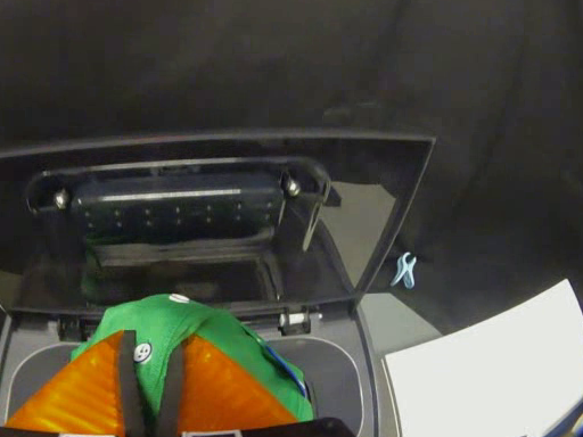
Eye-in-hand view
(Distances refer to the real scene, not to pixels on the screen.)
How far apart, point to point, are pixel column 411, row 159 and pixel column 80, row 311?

It's about 33.0 cm.

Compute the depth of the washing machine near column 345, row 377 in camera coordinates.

Maybe 36.1 cm.

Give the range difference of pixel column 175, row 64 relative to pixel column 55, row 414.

It's 56.5 cm farther away.

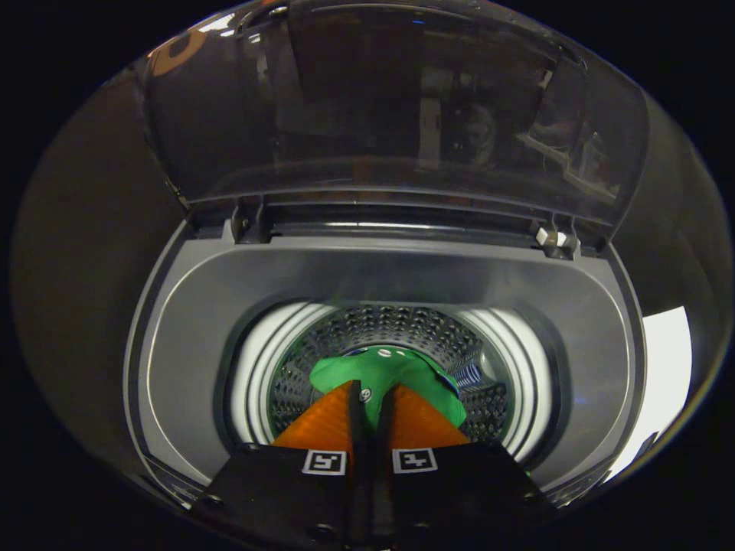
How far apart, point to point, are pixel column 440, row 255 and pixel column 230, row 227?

It's about 14.5 cm.

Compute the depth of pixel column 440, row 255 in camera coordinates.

Maybe 15.0 cm.

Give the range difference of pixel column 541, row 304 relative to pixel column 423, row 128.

It's 5.7 cm farther away.

